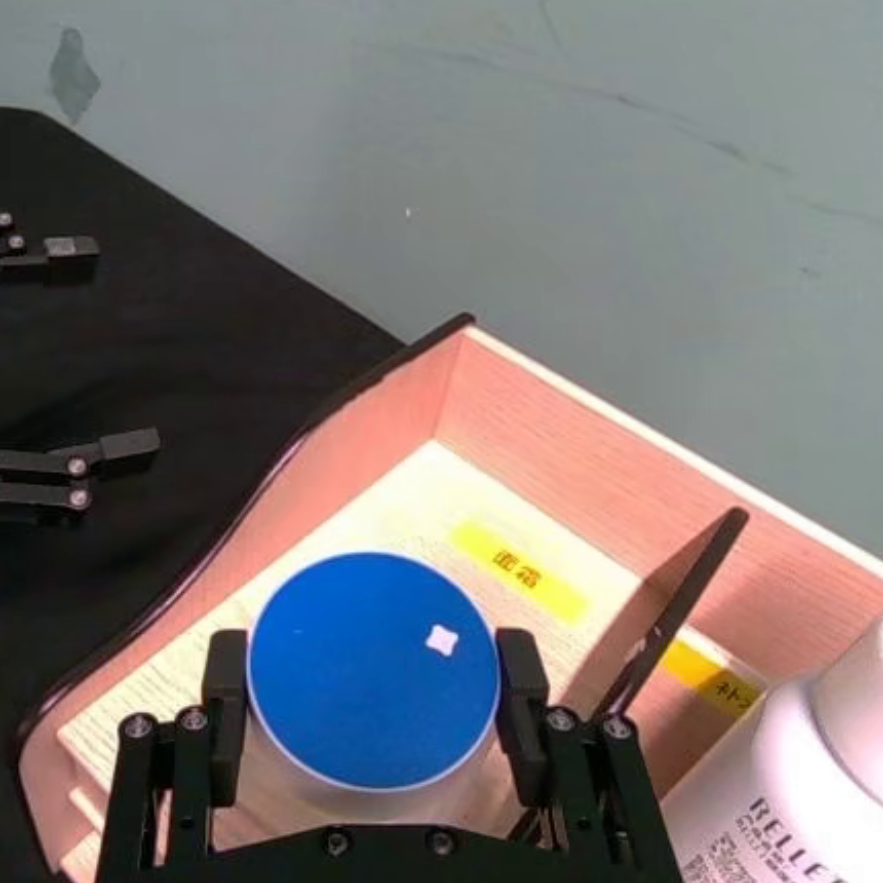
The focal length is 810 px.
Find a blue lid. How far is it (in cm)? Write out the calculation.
Location: (372, 662)
Endpoints: (249, 671), (497, 671)
Size in pixels = 497 - 249 = 248 px
True size ~ 4.6 cm
Distance = focal length * true size / size in pixels = 810 * 4.6 / 248 = 15.0 cm
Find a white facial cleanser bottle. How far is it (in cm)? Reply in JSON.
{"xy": [853, 785], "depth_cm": 14.2}
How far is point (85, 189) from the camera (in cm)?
59.9
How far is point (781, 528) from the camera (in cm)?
23.6
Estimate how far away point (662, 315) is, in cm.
39.2
